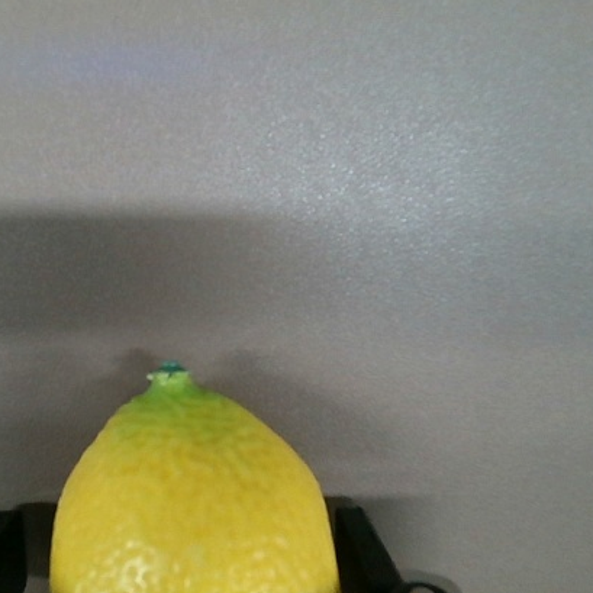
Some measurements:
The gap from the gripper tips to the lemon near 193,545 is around 71 millimetres.
